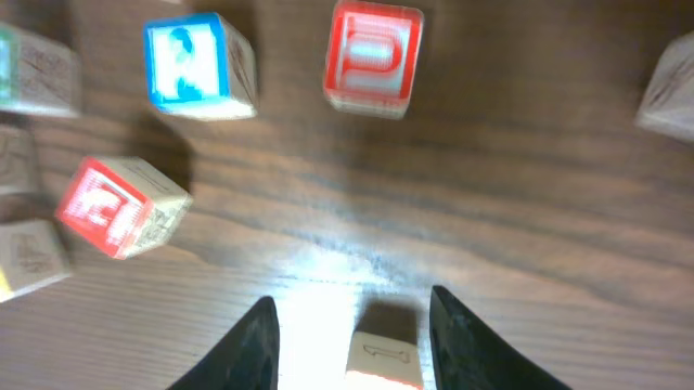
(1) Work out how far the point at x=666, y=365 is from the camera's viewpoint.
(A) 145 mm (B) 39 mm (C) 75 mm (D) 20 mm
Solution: A
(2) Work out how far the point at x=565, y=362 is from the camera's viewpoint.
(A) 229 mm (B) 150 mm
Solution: B
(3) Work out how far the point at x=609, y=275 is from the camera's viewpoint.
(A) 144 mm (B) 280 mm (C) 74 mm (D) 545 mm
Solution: A
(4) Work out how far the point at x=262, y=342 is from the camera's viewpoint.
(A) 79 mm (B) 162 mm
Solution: A
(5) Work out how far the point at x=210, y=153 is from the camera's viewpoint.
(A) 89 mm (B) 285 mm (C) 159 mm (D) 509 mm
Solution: C
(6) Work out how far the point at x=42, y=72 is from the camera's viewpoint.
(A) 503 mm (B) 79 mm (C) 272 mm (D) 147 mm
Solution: D
